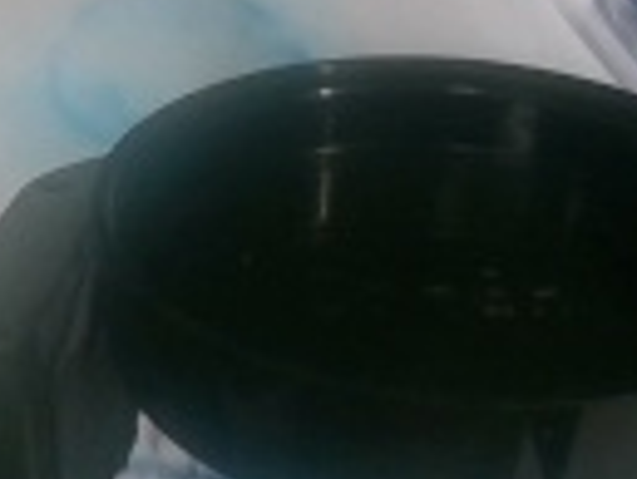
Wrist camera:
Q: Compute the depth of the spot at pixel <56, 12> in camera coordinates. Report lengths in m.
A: 0.209 m
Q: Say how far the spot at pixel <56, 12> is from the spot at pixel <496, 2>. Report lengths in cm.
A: 8.7 cm
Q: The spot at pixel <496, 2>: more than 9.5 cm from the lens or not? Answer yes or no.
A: Yes
